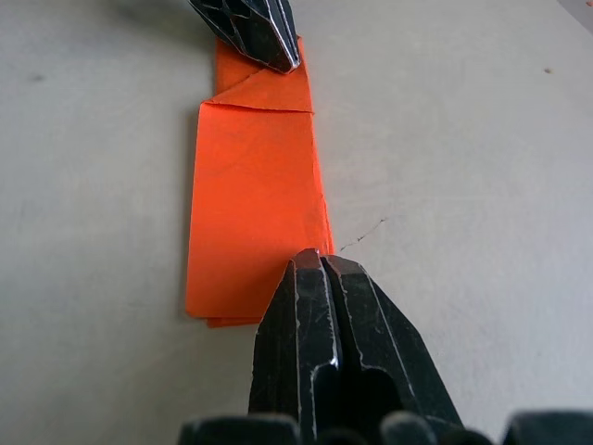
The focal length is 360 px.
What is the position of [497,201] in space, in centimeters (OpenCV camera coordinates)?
(7.3, -0.7, 13.2)

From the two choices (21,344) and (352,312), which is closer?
(352,312)

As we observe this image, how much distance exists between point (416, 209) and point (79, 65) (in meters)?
0.137

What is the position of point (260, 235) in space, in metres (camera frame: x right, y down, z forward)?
(-0.011, 0.004, 0.107)

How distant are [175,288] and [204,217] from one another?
0.073 feet

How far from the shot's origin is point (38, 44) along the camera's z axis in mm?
139

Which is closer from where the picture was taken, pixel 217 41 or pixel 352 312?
pixel 352 312

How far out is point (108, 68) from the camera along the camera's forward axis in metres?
0.138

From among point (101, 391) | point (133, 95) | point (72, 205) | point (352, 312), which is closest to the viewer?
point (352, 312)

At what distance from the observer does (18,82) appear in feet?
0.426

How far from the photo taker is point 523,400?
10.3cm

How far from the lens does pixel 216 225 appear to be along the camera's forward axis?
10.8 cm

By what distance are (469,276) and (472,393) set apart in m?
0.035

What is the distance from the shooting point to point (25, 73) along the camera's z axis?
132 mm

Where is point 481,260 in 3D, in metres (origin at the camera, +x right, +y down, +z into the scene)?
(0.062, 0.013, 0.121)

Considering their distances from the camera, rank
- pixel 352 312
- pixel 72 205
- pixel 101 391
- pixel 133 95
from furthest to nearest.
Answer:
pixel 133 95 > pixel 72 205 > pixel 101 391 > pixel 352 312

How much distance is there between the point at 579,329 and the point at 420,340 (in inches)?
3.28

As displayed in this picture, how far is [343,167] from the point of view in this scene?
13.2 cm

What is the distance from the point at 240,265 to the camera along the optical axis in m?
0.102

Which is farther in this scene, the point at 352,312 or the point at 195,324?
the point at 195,324

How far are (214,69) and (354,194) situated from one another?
0.252ft

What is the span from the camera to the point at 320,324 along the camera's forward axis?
0.065 m
